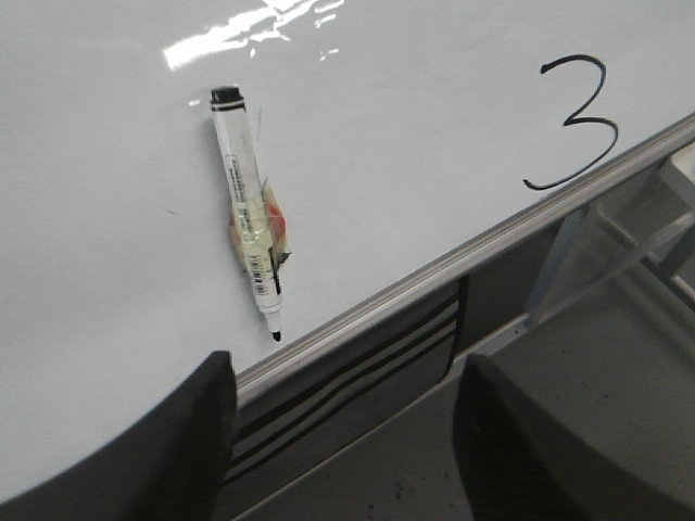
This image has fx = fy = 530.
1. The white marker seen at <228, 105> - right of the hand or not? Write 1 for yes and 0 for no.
0
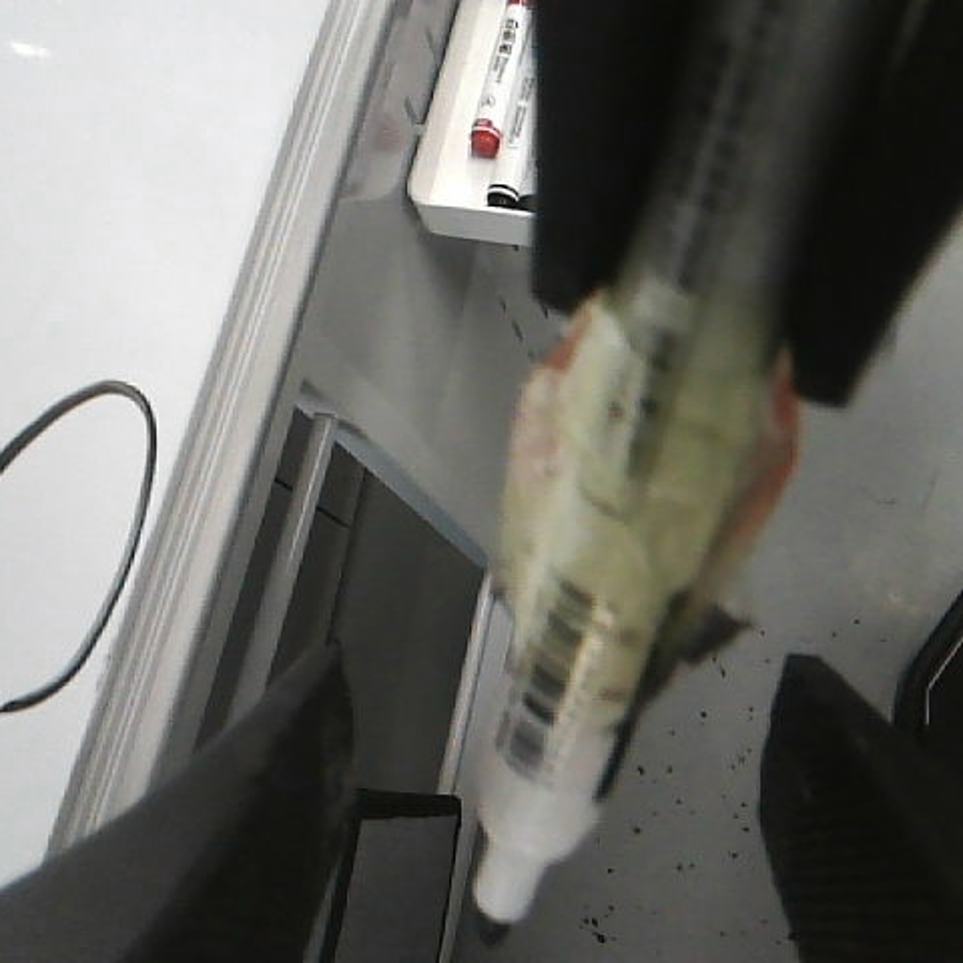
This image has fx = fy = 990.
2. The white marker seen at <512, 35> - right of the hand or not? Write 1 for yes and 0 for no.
0
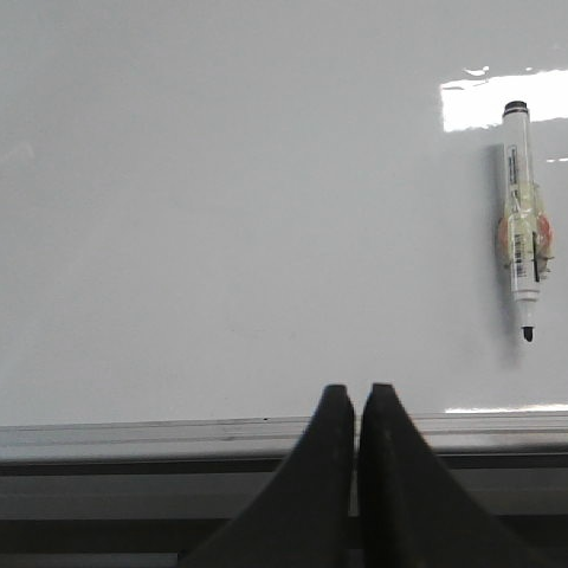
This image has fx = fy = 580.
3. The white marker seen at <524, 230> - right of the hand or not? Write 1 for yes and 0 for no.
1
